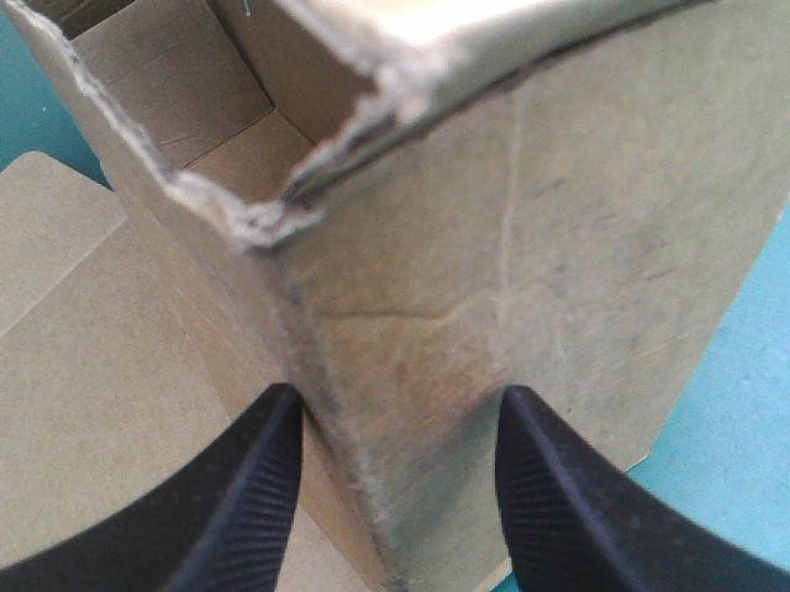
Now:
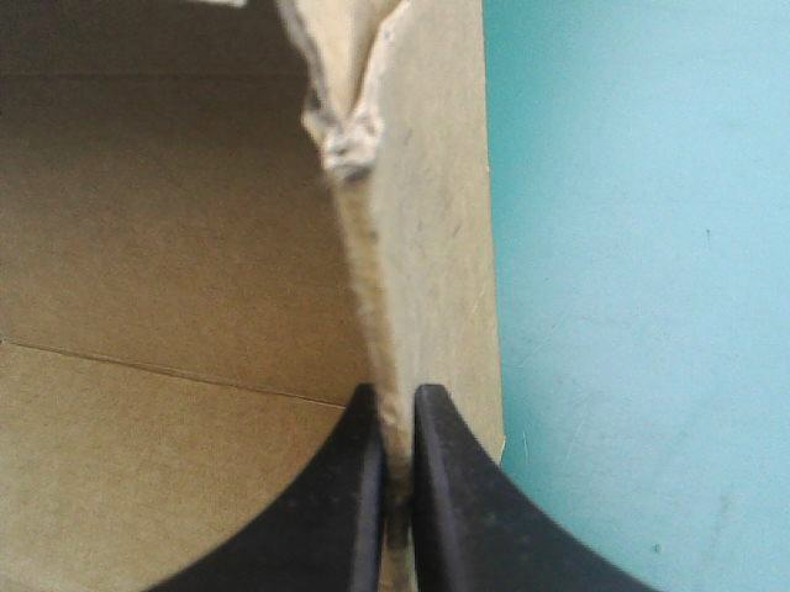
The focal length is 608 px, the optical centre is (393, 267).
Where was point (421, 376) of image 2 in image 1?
moved
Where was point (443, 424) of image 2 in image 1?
on the gripper
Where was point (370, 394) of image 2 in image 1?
on the gripper
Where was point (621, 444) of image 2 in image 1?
out of view
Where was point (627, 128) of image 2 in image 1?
out of view
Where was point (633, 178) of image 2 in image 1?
out of view
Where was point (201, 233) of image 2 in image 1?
out of view
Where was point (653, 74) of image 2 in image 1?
out of view
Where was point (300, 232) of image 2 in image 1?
out of view
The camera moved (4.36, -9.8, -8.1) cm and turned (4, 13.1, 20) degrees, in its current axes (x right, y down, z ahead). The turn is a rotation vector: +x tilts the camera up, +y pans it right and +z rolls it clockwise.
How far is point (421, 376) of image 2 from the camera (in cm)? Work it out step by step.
Same point in image 1: it moved, so can't triangulate
Depth ≈ 11.8 cm
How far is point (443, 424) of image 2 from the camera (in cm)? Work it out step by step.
Same point in image 1: it moves with the camera, so can't triangulate
Depth ≈ 9.9 cm
